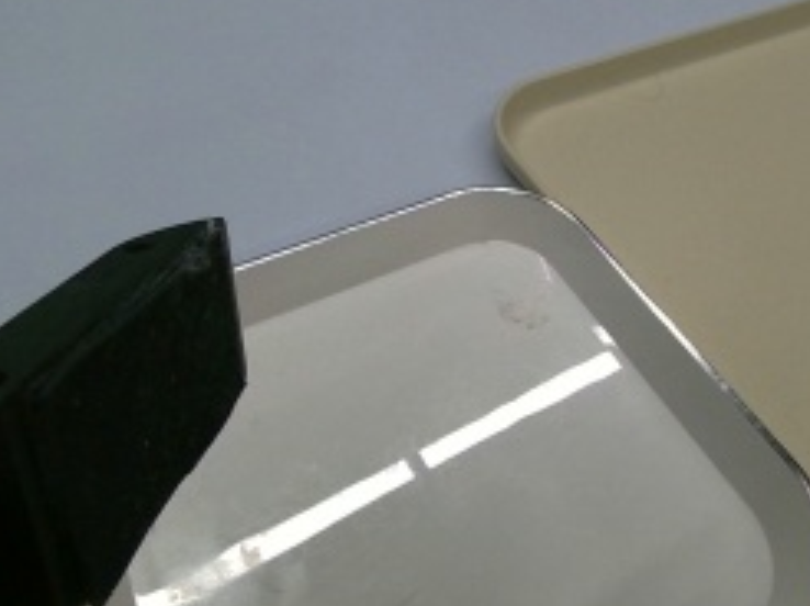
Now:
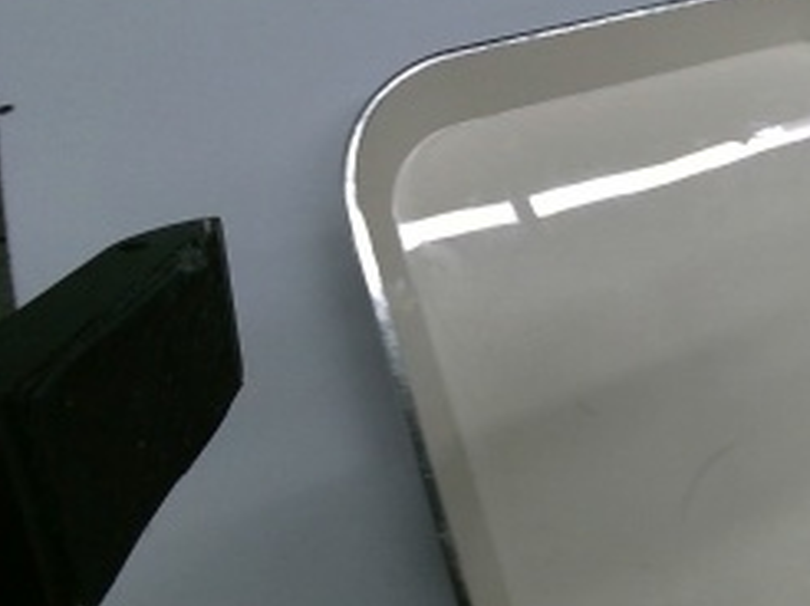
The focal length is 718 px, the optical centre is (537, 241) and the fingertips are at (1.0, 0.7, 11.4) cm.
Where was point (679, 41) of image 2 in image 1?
[374, 253]
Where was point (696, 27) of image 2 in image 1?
[385, 240]
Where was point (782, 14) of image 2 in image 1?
[452, 223]
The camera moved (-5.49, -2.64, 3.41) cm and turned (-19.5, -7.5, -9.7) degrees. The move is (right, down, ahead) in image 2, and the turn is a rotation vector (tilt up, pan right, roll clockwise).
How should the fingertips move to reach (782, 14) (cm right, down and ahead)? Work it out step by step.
Match in image 1: (452, 223)
Lens distortion: small
Corrected for the turn = (452, 223) rotated by (19.5, 7.5, 9.7) degrees = (570, -39)
Parallax in x = 570 − 782 = -212 px
Pixels from centre = 570 − 537 = 33 px
Depth = (focal length × move right − pixels from centre × move ahead) ÷ parallax = (718 × (-5.49) − 33 × 3.41) ÷ (-212) = (-3941.82 − 112.53) ÷ (-212) = -4054.35 ÷ (-212) = 19.1 cm
Right of the camera = (x − centre x) × depth ÷ focal length = (782 − 537) × 19.1 ÷ 718 = 6.5 cm
Down from the camera = (y − centre y) × depth ÷ focal length = (14 − 241) × 19.1 ÷ 718 = -6.0 cm
From the fingertips = (right, down, depth) − fingertips = (6.5, -6.0, 19.1) − (1.0, 0.7, 11.4) = (5.5, -6.7, 7.7) cm
If I closed now, would that point be between the fingertips? no
